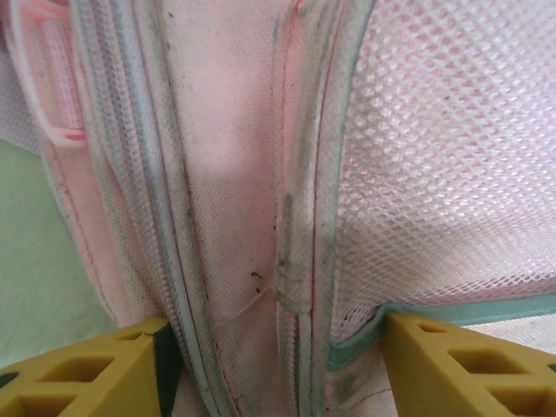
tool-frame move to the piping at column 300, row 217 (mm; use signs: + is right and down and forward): [4, -36, 1]
